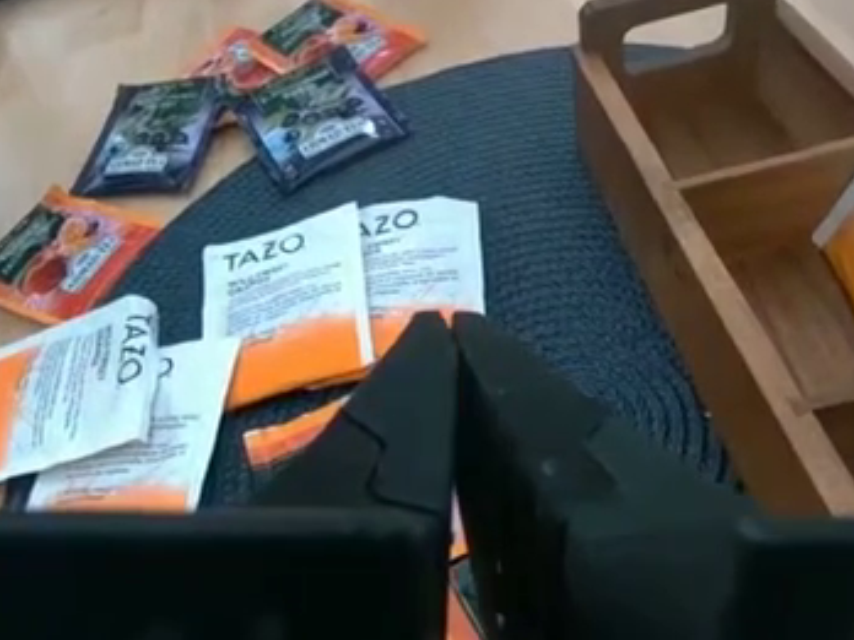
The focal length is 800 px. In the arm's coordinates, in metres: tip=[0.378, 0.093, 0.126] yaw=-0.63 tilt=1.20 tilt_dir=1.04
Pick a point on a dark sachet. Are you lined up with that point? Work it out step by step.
Dark sachet: pixel (317, 116)
Where the gripper would land if lowered vertically: below the picture
Offset right in the picture ≈ -0.072 m
Offset up in the picture ≈ 0.243 m
Picture right, in the arm's axes = (cos(yaw), sin(yaw)) = (cos(-0.63), sin(-0.63)) = (0.808, -0.589)
Picture up, in the arm's axes = (-sin(yaw), cos(yaw)) = (0.589, 0.808)
Move = offset right × picture right + offset up × picture up = -0.072 × (0.808, -0.589) + 0.243 × (0.589, 0.808) = (0.085, 0.239) m
New position = tip + move = (0.378, 0.093) + (0.085, 0.239) = (0.463, 0.332) m
Distance to move = √(0.085² + 0.239²) = 0.254 m
Lined up (within 0.02 m)? 0.254 ≥ 0.02, so no
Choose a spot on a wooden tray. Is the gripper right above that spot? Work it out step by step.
Wooden tray: pixel (732, 131)
Where the gripper would land if lowered vertically: below the picture
Offset right in the picture ≈ 0.097 m
Offset up in the picture ≈ 0.185 m
Picture right, in the arm's axes = (cos(yaw), sin(yaw)) = (cos(-0.63), sin(-0.63)) = (0.808, -0.589)
Picture up, in the arm's axes = (-sin(yaw), cos(yaw)) = (0.589, 0.808)
Move = offset right × picture right + offset up × picture up = 0.097 × (0.808, -0.589) + 0.185 × (0.589, 0.808) = (0.187, 0.092) m
New position = tip + move = (0.378, 0.093) + (0.187, 0.092) = (0.565, 0.185) m
Distance to move = √(0.187² + 0.092²) = 0.208 m
Lined up (within 0.02 m)? 0.208 ≥ 0.02, so no
